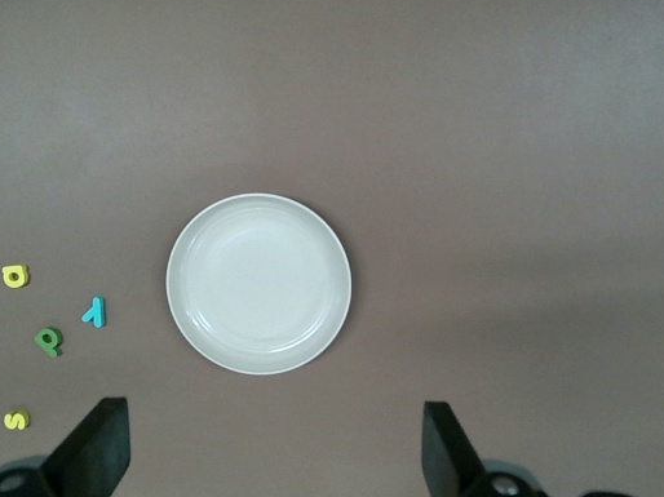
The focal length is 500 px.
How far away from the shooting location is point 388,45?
0.517m

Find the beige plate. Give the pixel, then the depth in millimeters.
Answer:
(260, 284), 552 millimeters

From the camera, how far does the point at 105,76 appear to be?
0.520 meters

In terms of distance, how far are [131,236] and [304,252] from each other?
0.637 ft

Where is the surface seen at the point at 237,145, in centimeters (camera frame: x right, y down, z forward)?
(-10.3, -11.2, 53.2)

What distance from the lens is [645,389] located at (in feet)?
1.889

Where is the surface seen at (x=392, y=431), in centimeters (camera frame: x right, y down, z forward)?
(6.9, 21.1, 58.4)

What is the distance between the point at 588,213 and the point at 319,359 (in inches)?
13.16

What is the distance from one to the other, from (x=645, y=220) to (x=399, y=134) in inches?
11.07

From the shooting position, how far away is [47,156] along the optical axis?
53.3 centimetres

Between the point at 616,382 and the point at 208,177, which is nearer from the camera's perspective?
the point at 208,177

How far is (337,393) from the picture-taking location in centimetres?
57.7

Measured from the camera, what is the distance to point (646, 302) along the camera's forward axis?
0.561 meters

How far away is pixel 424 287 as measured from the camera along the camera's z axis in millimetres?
557

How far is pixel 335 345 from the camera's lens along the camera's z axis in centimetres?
56.8

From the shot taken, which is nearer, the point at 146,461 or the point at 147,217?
the point at 147,217

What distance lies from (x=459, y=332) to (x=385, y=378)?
0.098 metres
